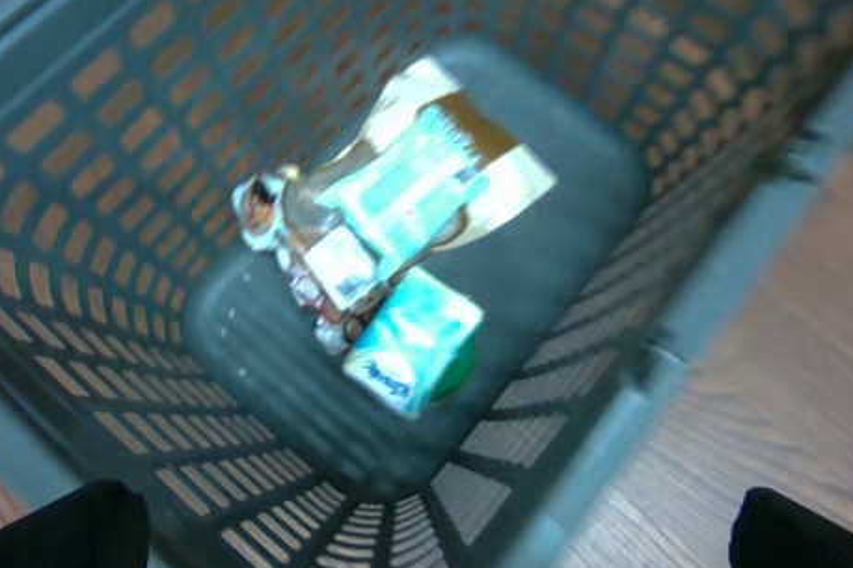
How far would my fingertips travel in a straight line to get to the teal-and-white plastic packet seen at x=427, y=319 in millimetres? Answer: 255 mm
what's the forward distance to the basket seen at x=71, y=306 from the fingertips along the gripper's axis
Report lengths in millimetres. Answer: 218 mm
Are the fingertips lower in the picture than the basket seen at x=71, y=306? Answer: Yes
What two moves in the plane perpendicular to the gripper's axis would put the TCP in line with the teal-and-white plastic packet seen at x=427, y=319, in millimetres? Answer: Left by 3 mm, down by 91 mm
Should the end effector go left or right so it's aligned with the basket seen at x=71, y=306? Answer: Left
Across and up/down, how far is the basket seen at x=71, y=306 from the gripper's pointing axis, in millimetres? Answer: Left by 194 mm, down by 73 mm
